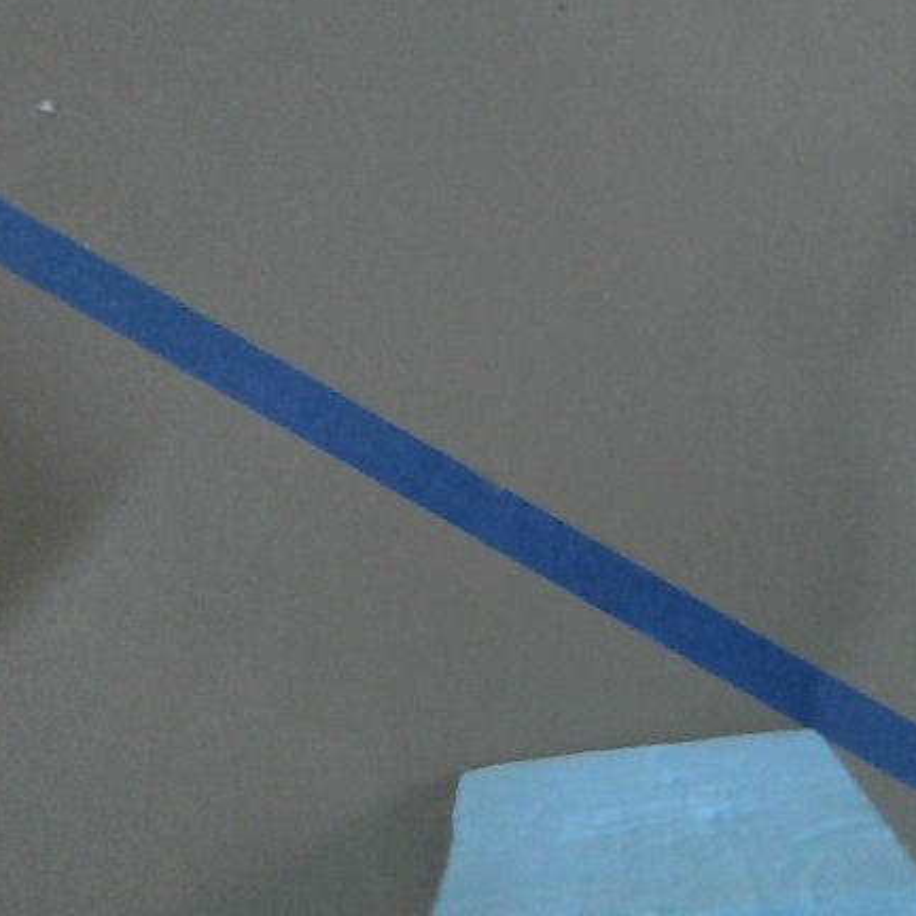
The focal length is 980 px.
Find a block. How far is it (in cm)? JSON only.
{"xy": [730, 825], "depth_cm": 15.4}
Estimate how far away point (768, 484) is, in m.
0.170
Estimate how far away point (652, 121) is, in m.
0.169
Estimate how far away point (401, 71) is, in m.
0.169
